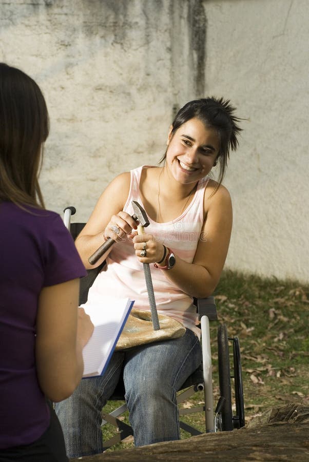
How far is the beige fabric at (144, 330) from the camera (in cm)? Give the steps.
Endpoints: (116, 344), (185, 329)
Actual size ≈ 29.2 cm
Apparent size = sqrt((185 - 116)^2 + (344 - 329)^2) = 71 px
Focal length ≈ 590 px
Distance from the camera = focal length * actual size / apparent size = 590 * 29.2 / 71 = 242.6 cm
